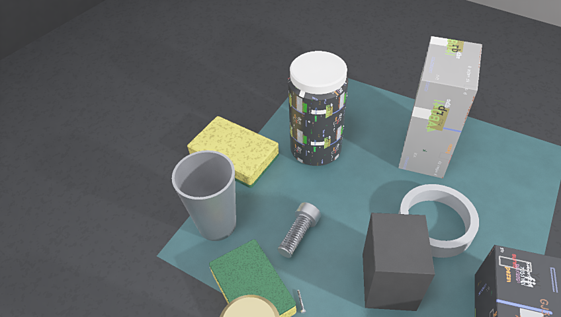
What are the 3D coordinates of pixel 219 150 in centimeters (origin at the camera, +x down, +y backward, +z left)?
(-1.2, -63.6, 8.7)

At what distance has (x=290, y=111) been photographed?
592 mm

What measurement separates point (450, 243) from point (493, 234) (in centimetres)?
7.5

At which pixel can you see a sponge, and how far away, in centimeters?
(238, 148), 63.7 centimeters

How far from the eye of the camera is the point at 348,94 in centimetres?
74.5

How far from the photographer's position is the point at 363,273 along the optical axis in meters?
0.532

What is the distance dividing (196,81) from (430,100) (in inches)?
16.55

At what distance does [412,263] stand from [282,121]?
1.115ft

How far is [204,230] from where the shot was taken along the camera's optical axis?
550 millimetres

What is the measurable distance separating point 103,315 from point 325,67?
0.397 meters

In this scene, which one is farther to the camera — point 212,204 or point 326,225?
point 326,225

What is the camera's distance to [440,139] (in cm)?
57.0

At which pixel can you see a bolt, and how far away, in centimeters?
(299, 228), 55.1 centimeters

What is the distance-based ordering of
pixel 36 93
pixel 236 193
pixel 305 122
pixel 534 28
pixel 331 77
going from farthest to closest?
1. pixel 534 28
2. pixel 36 93
3. pixel 236 193
4. pixel 305 122
5. pixel 331 77

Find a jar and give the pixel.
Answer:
(317, 107)

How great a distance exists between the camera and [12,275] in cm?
55.1

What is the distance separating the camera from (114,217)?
601mm

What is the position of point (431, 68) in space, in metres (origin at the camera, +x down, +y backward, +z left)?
(-0.107, -0.526, -0.180)

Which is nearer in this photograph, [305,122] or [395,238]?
[395,238]

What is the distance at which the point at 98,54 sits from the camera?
847 millimetres
